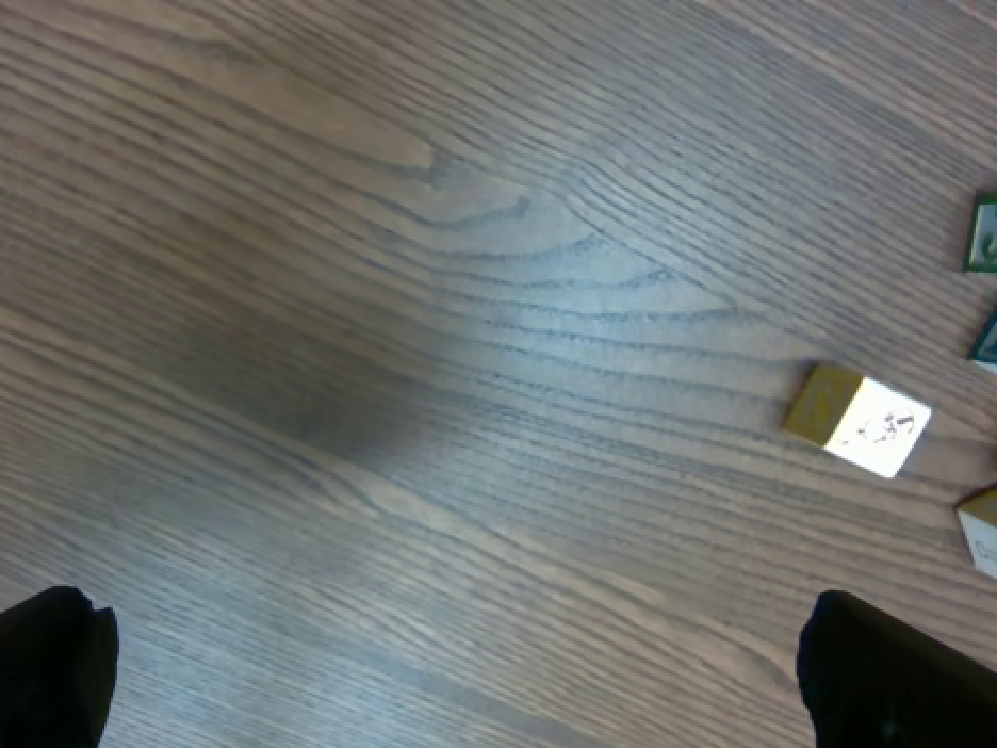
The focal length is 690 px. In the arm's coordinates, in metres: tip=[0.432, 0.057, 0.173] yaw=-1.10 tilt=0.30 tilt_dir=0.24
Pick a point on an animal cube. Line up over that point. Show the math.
Animal cube: pixel (853, 416)
Where the gripper would land: (398, 395)
Error right in the image ≈ 0.165 m
Error up in the image ≈ -0.003 m
Image right, in the arm's axes = (cos(yaw), sin(yaw)) = (cos(-1.10), sin(-1.10)) = (0.454, -0.891)
Image up, in the arm's axes = (-sin(yaw), cos(yaw)) = (0.891, 0.454)
Move = error right * image right + error up * image up = 0.165 * (0.454, -0.891) + (-0.003) * (0.891, 0.454) = (0.072, -0.148) m
Target = tip + move = (0.432, 0.057) + (0.072, -0.148) = (0.504, -0.091) m
Length of the move = sqrt(0.072^2 + (-0.148)^2) = 0.165 m
Lined up to begin with (within 0.02 m)? 0.165 >= 0.02, so no
